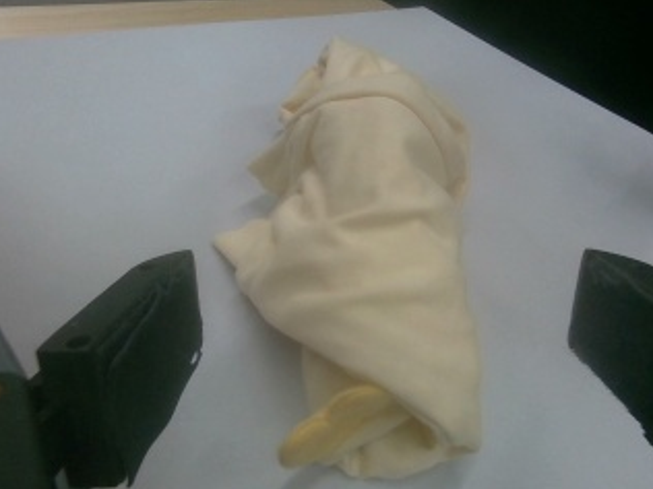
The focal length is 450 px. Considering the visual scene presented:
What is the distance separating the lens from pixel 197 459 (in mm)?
169

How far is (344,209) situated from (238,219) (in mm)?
103

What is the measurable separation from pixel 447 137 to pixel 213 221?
5.34 inches

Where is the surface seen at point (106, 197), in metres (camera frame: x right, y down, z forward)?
(-0.122, -0.026, 0.251)

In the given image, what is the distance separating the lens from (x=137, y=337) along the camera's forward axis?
6.9 cm

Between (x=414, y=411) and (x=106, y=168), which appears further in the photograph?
(x=106, y=168)

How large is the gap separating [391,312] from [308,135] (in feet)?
0.331

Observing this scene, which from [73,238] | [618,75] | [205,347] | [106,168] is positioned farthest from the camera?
[618,75]

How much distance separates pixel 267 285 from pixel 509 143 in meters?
0.331

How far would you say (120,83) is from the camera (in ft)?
1.092

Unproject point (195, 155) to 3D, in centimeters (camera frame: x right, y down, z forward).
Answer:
(-8.5, -5.8, 29.5)

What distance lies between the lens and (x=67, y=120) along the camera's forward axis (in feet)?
0.946

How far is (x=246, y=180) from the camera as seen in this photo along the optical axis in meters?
0.290

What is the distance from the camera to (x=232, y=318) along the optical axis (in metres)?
0.216

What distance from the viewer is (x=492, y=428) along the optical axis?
0.208m

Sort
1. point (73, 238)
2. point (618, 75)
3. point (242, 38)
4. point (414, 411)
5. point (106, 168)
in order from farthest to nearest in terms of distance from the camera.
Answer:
point (618, 75) → point (242, 38) → point (106, 168) → point (73, 238) → point (414, 411)

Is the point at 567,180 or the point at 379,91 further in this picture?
the point at 567,180

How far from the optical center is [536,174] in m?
0.392

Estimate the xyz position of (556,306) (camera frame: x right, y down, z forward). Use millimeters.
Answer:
(145, 39, 278)

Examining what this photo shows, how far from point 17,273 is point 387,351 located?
0.170m

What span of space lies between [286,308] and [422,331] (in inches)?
2.04

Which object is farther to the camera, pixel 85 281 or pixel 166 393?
pixel 85 281

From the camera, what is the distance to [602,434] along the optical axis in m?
0.219
